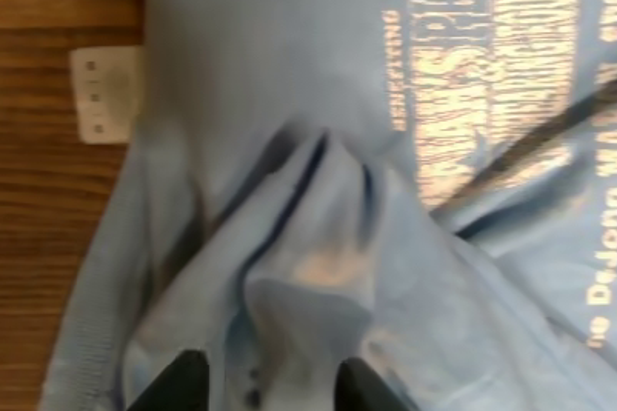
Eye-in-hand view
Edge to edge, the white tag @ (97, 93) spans 1.9 cm.
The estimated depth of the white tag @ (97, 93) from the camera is 13.8 cm.
